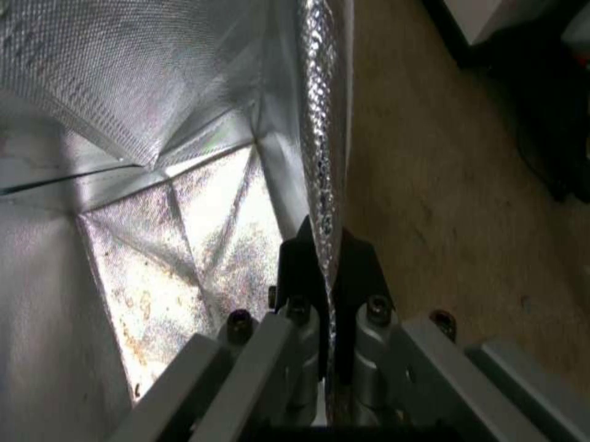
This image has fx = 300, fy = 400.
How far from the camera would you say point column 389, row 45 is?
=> Approx. 82.8 cm.
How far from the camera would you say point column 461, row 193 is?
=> Approx. 73.1 cm.
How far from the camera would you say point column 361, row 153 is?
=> Approx. 69.4 cm.
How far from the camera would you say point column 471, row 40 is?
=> Approx. 82.6 cm.
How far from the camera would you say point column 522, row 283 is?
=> Approx. 69.2 cm.
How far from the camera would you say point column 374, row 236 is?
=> Approx. 64.5 cm.
